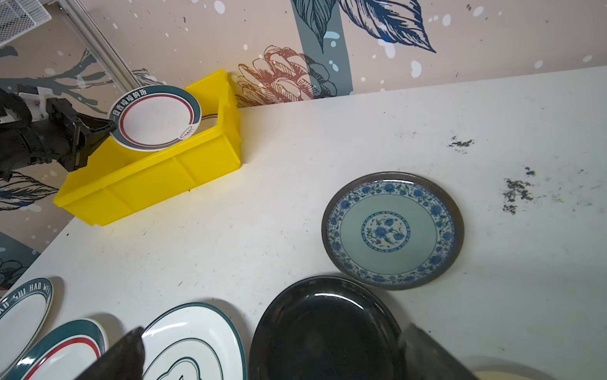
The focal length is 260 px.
Between point <495, 310> and point <240, 34>, the nearer to the camera turns out to be point <495, 310>.
Out of point <71, 27> and the black plate near <325, 358>, closest to the camera is the black plate near <325, 358>.
The camera sees point <250, 330> at a depth of 12 in.
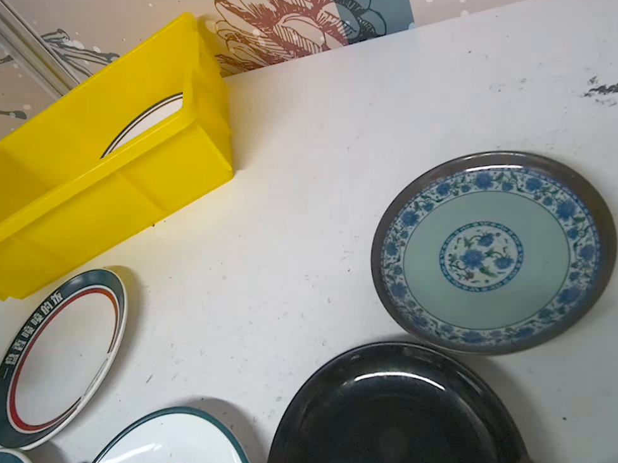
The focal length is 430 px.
Between point <356, 265> and point <415, 370>, the nearer to the camera turns out to be point <415, 370>.
Out of point <611, 234> and point <282, 329>, closest to the camera is point <611, 234>.
The camera sees point <142, 405> at a depth of 14 in.
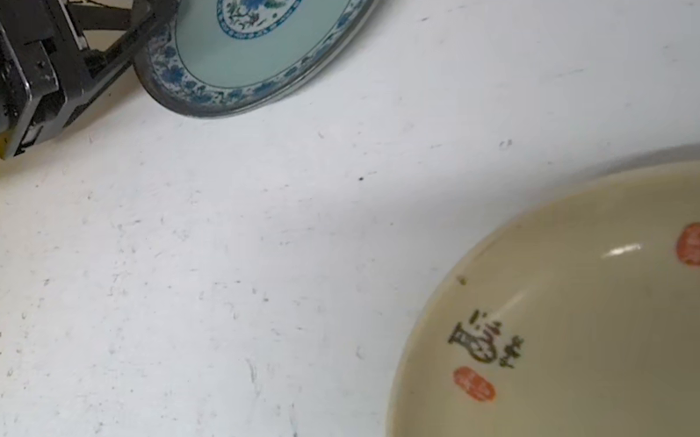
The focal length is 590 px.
Between point <534, 431> and point <132, 175>, the nearer to the camera turns out to be point <534, 431>.
Out of point <496, 436> and point <518, 58>, closest to the camera is point <496, 436>.
The camera sees point <179, 245> at a depth of 10 in.
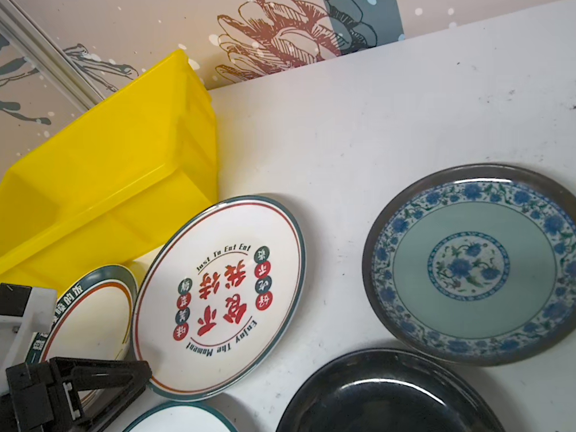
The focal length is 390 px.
Between point <240, 262> and point <251, 186>, the nearer to the camera turns out to be point <240, 262>.
Out of point <525, 141> and point <189, 318>, closest to the camera is point <525, 141>.
The camera sees point <547, 418> at a depth of 9 in.
